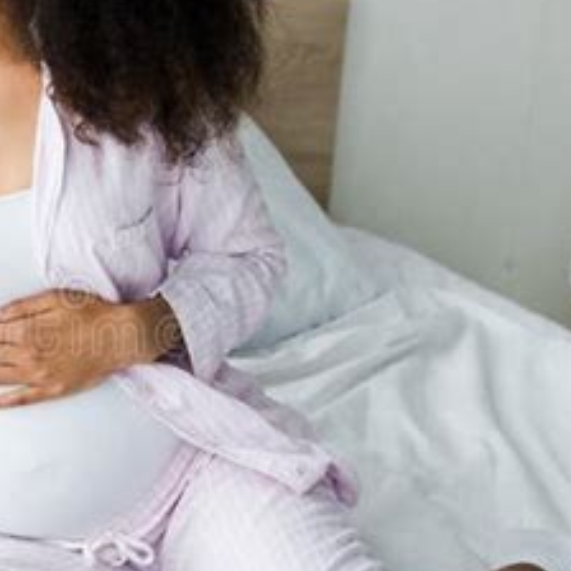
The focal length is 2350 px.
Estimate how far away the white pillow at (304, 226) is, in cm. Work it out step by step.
Edge pixels: (253, 121), (258, 354)
True span ≈ 26.8 cm
Span in pixels = √((258 − 253)² + (354 − 121)²) = 233 px
Distance from the camera = focal length × true span ÷ span in pixels = 2350 × 26.8 ÷ 233 = 270.3 cm
